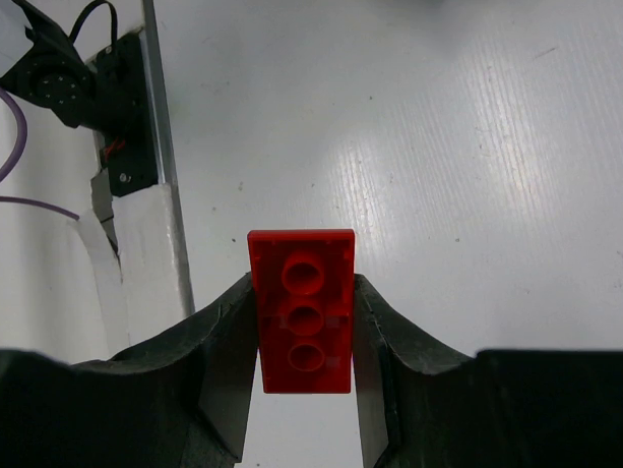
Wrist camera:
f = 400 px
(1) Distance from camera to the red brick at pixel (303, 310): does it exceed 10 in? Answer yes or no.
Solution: No
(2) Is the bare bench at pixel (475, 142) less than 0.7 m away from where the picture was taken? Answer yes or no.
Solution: Yes
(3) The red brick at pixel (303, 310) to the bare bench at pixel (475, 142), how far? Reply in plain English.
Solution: The actual distance between the red brick at pixel (303, 310) and the bare bench at pixel (475, 142) is close to 256 mm.
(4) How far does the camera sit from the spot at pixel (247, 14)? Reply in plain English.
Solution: The spot at pixel (247, 14) lies at roughly 434 mm from the camera.
